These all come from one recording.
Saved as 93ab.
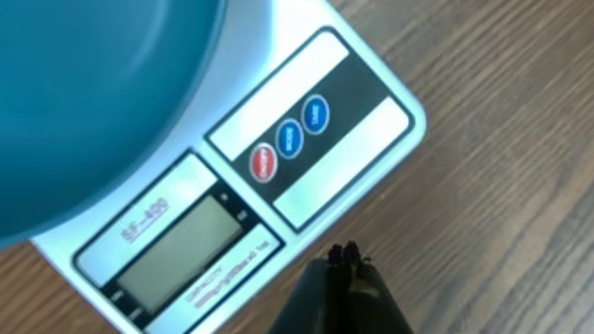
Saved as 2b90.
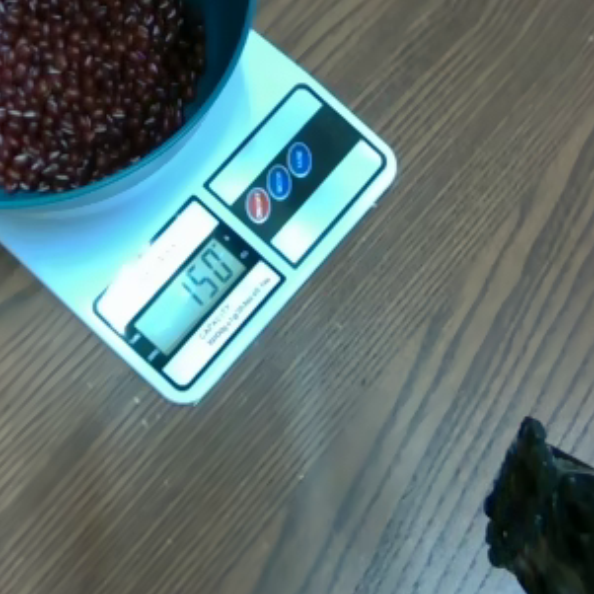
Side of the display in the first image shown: left.
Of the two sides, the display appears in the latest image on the left.
